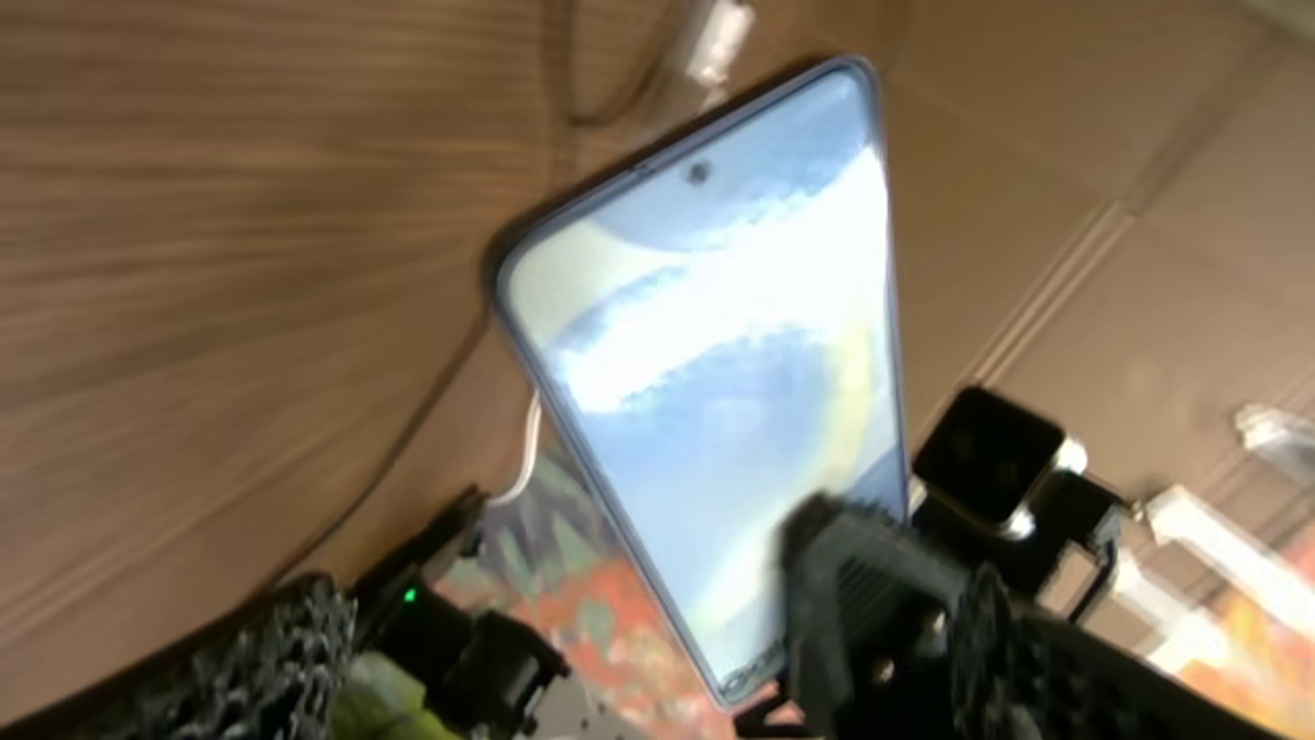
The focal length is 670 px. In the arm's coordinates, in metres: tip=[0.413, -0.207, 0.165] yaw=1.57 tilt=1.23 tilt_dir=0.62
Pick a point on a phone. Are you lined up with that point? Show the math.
Phone: pixel (695, 286)
Where the gripper would land if lowered straight down: left of the picture
Error right in the picture ≈ 0.048 m
Error up in the picture ≈ -0.009 m
Picture right, in the arm's axes = (cos(yaw), sin(yaw)) = (cos(1.57), sin(1.57)) = (0.001, 1.000)
Picture up, in the arm's axes = (-sin(yaw), cos(yaw)) = (-1.000, 0.001)
Move = error right * picture right + error up * picture up = 0.048 * (0.001, 1.000) + (-0.009) * (-1.000, 0.001) = (0.009, 0.048) m
Target = tip + move = (0.413, -0.207) + (0.009, 0.048) = (0.422, -0.159) m
Distance to move = sqrt(0.009^2 + 0.048^2) = 0.049 m
Lined up (within 0.02 m)? 0.049 >= 0.02, so no
